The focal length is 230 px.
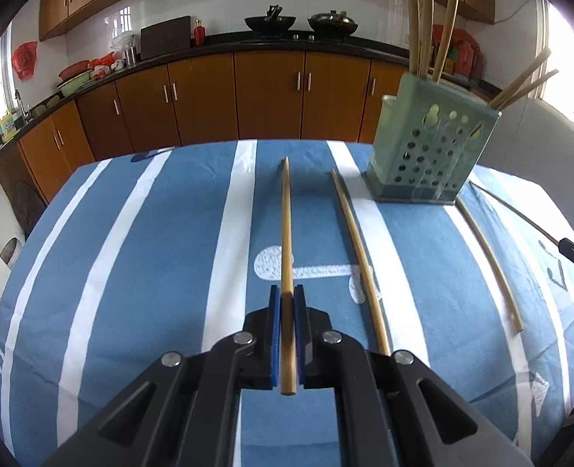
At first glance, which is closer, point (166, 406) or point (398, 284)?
point (166, 406)

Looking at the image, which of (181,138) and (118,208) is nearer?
(118,208)

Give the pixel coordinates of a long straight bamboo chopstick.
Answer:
(286,230)

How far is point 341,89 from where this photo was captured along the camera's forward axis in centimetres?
113.2

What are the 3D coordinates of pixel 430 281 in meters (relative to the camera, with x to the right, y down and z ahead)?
(0.127, 0.043, 0.176)

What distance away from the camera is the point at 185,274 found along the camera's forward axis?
0.574 ft

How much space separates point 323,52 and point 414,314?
4.322 ft

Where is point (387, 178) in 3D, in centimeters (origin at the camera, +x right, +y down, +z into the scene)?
(10.6, -5.8, 22.6)

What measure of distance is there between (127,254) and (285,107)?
4.199ft

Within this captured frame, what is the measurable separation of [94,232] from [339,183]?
0.955 feet

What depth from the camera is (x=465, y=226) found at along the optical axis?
0.227 metres

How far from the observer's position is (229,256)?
189mm

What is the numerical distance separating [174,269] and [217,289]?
0.145 ft

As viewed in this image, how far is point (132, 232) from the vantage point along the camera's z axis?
20.3 centimetres

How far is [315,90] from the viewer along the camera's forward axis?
1138mm

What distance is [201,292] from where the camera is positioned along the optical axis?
0.165 m

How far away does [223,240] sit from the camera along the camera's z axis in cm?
20.0

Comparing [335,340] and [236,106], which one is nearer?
[335,340]
